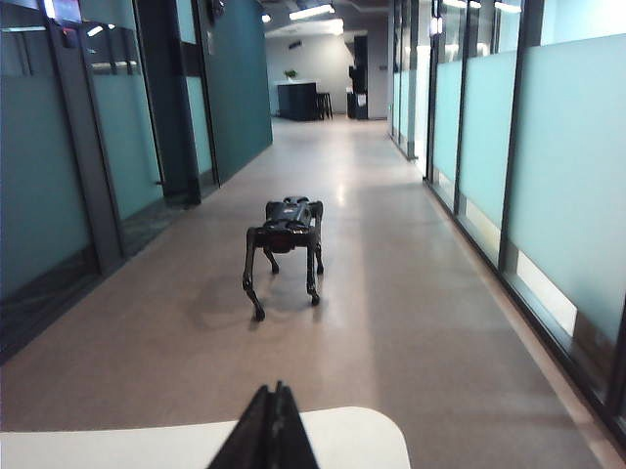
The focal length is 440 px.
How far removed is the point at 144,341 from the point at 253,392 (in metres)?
0.693

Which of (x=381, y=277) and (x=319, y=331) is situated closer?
(x=319, y=331)

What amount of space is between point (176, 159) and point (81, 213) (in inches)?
67.87

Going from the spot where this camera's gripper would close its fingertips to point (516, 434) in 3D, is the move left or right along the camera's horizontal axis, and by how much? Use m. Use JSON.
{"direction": "right", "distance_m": 0.635}

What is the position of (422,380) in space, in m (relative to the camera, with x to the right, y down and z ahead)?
(0.391, 0.558, 1.687)

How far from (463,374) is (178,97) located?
12.238 feet

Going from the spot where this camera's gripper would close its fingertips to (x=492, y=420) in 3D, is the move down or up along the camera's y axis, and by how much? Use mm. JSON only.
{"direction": "down", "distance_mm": 582}

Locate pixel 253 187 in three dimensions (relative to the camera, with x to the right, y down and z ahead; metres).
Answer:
(-0.720, -0.511, 4.934)

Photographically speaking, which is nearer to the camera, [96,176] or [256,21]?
[96,176]

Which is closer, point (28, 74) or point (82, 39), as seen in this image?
point (28, 74)

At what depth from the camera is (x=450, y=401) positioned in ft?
5.158

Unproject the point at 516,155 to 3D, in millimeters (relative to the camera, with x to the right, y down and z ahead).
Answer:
(1032, -402, 2325)

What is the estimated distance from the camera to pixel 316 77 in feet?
23.791

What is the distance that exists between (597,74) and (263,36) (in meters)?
6.105

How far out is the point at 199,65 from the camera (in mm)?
4718

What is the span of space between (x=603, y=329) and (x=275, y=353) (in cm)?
123.6

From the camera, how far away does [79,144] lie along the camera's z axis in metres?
2.681

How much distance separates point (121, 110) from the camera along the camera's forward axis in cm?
329.5

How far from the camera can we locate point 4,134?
2.084 m

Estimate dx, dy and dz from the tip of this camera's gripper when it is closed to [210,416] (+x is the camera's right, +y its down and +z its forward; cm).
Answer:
(-36.8, 60.5, 146.5)

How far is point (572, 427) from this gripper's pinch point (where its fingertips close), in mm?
1665

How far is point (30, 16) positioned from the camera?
7.576 feet

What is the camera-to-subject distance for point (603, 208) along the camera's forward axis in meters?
1.535

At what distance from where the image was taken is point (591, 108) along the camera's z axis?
1.608m

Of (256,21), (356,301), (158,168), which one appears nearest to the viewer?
(356,301)

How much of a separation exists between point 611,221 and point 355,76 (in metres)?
6.196

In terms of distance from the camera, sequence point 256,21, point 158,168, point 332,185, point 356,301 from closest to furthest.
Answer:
point 356,301, point 158,168, point 332,185, point 256,21
